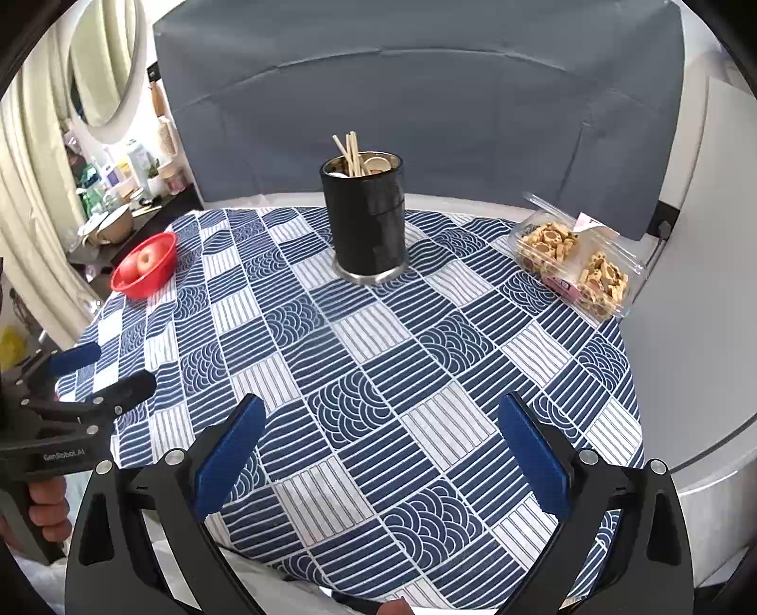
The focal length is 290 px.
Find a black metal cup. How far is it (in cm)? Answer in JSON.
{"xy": [366, 208], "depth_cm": 33.0}
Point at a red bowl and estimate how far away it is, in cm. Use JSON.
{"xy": [143, 287], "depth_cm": 41.6}
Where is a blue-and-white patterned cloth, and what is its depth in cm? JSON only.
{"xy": [382, 483], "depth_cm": 24.2}
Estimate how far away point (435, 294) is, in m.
0.394
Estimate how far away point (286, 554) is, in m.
0.193
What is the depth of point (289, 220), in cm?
56.1
